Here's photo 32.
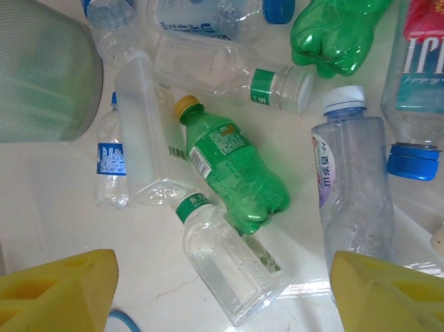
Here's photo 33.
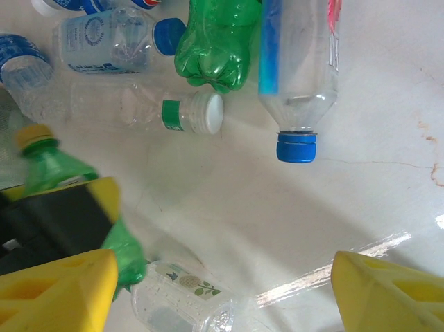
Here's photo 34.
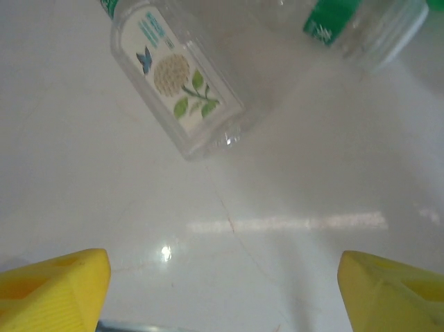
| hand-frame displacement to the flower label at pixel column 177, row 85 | left 2.7 centimeters / up 4.3 centimeters / forward 9.1 centimeters |
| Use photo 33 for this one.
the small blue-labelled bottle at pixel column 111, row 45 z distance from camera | 26.3 centimeters |
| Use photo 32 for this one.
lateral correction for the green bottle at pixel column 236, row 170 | right |
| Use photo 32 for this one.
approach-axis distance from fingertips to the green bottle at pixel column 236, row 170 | 15.2 centimeters |
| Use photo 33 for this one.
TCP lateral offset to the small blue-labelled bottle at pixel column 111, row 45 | left 11.0 centimeters |
